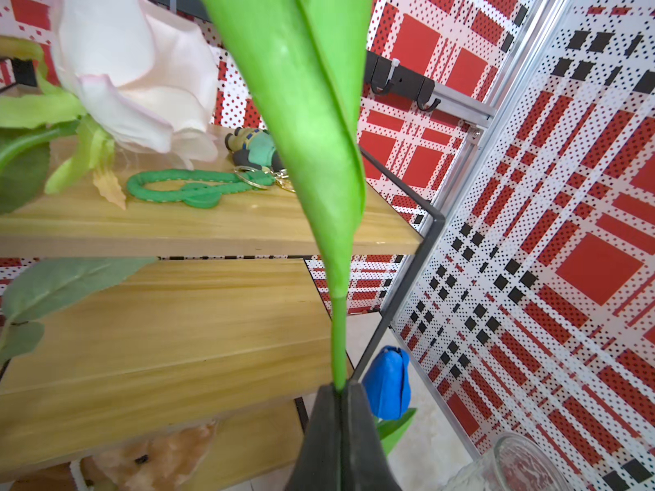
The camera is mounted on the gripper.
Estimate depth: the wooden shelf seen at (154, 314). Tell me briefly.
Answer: Approximately 11.8 inches.
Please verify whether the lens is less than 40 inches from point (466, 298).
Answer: yes
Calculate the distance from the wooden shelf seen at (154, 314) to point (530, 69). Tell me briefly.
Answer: Best guess: 24.8 inches.
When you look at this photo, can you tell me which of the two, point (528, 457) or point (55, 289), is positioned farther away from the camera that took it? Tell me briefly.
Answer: Point (528, 457) is more distant.
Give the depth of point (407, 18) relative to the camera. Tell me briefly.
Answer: Somewhere near 13.7 inches.
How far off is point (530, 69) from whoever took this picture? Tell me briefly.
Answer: It's roughly 17.1 inches from the lens.
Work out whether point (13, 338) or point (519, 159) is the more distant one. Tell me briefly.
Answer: I'd go with point (519, 159).
